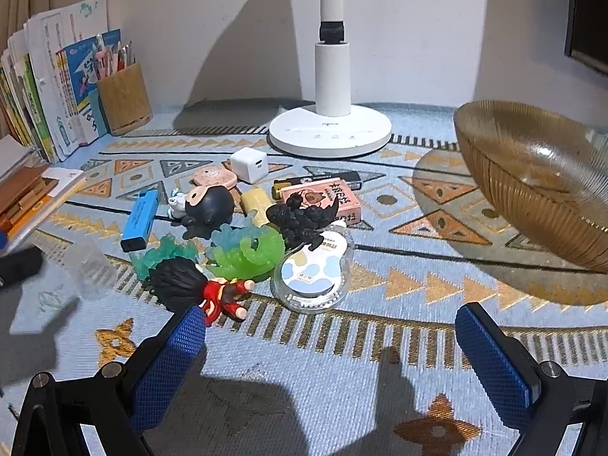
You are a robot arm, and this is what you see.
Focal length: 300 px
Could you check if the pen holder located at column 124, row 98 is to the left or right of the white charger cube located at column 248, row 165 in this image?
(A) left
(B) right
A
To bring the blue lighter located at column 140, row 220 to the white charger cube located at column 248, row 165, should the robot move it toward the left or the right side of the image?
(A) right
(B) left
A
To put the pen holder located at column 124, row 98 at the blue lighter located at column 140, row 220, which way in the frame must it move? Choose up or down.
(A) up
(B) down
B
If the white charger cube located at column 248, row 165 were pushed to the pen holder located at column 124, row 98, would it move closer to the viewer or farther from the viewer?
(A) farther
(B) closer
A
Would you say the white charger cube located at column 248, row 165 is wider than 2.6cm?
(A) Yes
(B) No
A
